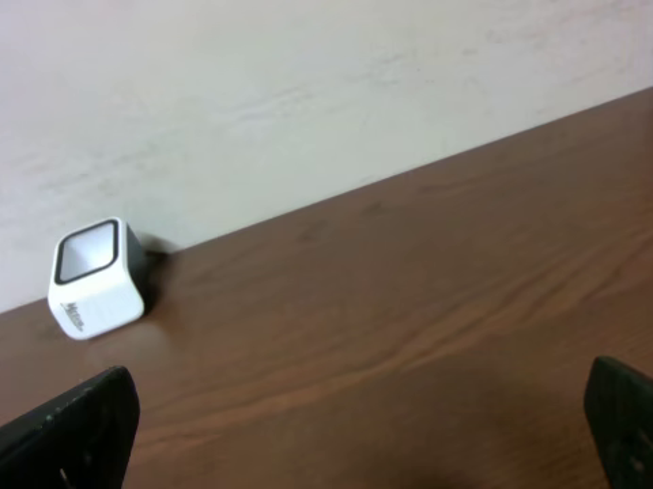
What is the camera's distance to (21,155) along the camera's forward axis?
54.5cm

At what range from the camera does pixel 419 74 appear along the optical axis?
1.784 ft

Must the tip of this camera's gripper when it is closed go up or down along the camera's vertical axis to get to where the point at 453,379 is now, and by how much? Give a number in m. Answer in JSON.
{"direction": "down", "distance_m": 0.057}

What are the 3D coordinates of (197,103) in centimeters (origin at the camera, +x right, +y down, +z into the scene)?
(-15.2, -16.8, 53.6)

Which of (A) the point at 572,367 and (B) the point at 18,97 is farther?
(B) the point at 18,97

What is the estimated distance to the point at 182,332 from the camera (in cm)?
45.3

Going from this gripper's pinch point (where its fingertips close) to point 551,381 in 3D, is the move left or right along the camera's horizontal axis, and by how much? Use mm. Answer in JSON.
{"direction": "right", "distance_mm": 135}

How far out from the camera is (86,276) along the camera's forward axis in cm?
48.5

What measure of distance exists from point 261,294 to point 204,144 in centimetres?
21.8

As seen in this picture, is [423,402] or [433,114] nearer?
[423,402]

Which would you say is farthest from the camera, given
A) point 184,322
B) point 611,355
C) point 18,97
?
point 18,97

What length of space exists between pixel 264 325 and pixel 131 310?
172 mm

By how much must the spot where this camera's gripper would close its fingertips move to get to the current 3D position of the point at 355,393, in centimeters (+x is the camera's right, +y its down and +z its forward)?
(1.5, 7.1, 21.7)

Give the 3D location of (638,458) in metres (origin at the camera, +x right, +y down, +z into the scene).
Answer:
(0.058, 0.040, 0.078)

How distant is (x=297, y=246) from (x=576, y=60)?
1.434 feet

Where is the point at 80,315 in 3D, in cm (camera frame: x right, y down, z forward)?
(-25.9, 7.6, 48.3)

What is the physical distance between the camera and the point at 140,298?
0.49 metres

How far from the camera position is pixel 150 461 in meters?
0.33

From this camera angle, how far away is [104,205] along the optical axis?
22.96 inches

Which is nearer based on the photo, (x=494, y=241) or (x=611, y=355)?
(x=611, y=355)

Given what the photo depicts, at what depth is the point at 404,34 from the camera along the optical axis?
522 millimetres

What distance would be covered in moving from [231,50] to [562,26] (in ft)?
1.34

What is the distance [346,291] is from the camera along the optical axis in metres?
0.42

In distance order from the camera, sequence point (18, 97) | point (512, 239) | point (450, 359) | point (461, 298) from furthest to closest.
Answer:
point (18, 97) → point (512, 239) → point (461, 298) → point (450, 359)

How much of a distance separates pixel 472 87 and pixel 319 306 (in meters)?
0.36

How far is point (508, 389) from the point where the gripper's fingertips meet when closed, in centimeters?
21.6

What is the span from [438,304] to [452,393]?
0.09 meters
